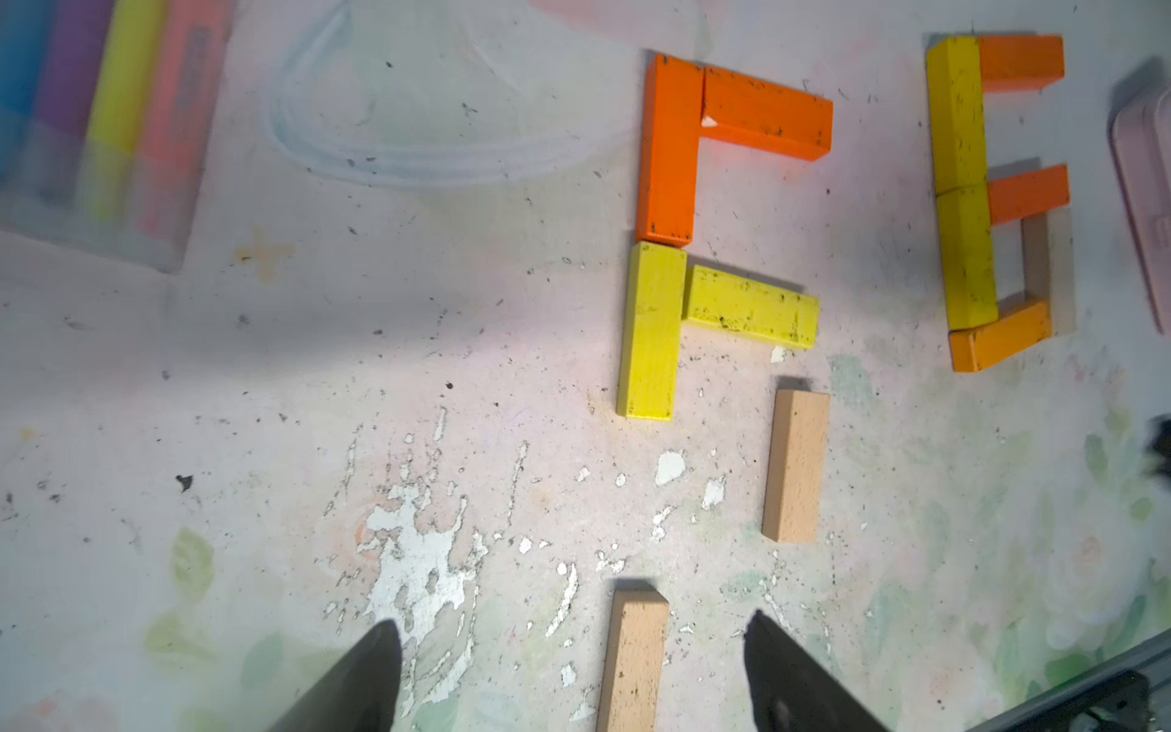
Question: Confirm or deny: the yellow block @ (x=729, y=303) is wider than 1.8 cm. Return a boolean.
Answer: True

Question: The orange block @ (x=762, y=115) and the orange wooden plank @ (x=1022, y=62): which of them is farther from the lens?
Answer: The orange wooden plank

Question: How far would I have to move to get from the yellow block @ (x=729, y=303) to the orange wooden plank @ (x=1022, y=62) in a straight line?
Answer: 29 cm

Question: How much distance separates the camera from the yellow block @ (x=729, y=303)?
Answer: 24 cm

